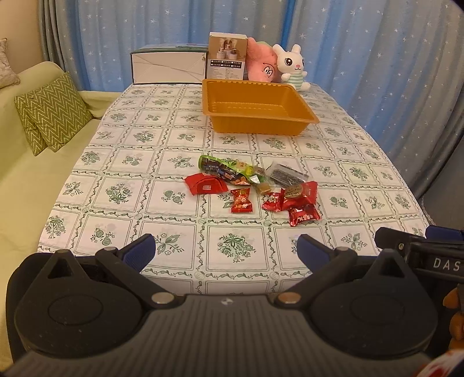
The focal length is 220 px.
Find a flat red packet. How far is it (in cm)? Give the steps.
Position in the image: (206, 184)
Edge pixels: (186, 185), (224, 182)
Size in pixels = √((224 - 186)² + (185 - 182)²) = 38 px
Real size ≈ 6.4 cm
Distance = focal length · real size / size in pixels = 220 · 6.4 / 38 = 37.1 cm
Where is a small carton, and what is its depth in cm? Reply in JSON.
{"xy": [227, 56], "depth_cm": 66.5}
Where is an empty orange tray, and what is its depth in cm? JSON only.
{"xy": [255, 127], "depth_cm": 48.8}
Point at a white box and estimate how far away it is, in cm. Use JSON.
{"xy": [168, 68], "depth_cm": 66.4}
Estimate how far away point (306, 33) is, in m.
0.731
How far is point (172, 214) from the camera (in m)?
0.330
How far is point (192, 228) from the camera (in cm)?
31.6
